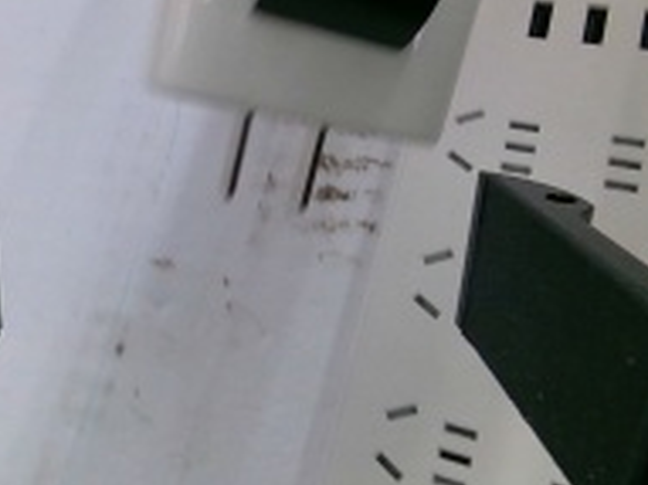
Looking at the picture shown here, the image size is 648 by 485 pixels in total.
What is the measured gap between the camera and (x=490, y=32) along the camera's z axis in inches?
8.95

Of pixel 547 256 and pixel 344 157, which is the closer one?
pixel 547 256

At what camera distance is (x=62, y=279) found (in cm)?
24.9

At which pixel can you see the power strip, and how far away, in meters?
(598,147), 0.213 meters

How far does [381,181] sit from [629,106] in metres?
0.07

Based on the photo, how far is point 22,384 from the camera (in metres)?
0.24

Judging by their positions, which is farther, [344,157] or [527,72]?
[344,157]

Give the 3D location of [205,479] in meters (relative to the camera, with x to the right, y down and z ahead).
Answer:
(-0.036, 0.072, 0.224)

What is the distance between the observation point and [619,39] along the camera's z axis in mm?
222

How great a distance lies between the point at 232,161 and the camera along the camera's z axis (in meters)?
0.26

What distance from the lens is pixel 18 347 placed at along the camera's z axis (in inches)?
9.56

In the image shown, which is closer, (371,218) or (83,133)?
(371,218)

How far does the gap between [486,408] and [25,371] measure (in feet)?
0.48

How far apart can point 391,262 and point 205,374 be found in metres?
0.07

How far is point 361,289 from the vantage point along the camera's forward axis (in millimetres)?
237

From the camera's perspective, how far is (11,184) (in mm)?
263

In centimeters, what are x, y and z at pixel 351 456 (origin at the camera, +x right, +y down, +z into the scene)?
(0.6, 5.4, 19.5)

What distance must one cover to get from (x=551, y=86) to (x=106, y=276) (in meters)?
0.15
